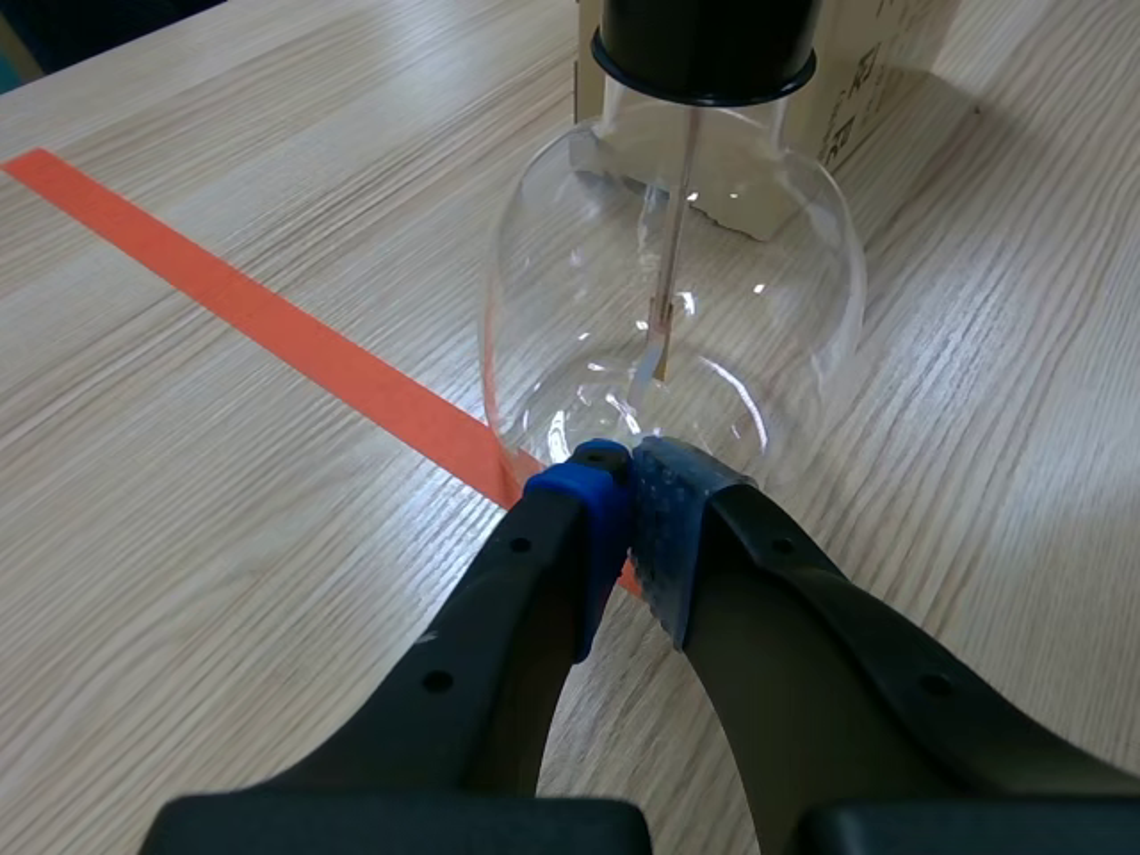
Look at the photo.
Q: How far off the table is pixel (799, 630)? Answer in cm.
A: 10 cm.
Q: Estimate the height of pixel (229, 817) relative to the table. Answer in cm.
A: 13 cm.
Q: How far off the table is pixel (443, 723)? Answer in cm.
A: 11 cm.
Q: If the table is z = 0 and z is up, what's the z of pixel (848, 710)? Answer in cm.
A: 10 cm.
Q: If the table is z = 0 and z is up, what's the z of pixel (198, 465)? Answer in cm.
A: 0 cm.
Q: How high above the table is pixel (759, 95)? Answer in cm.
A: 11 cm.
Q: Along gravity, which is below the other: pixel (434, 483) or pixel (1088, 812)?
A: Pixel (434, 483).
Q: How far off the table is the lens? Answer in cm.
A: 17 cm.
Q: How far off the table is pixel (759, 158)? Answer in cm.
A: 10 cm.
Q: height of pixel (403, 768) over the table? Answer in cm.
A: 11 cm.
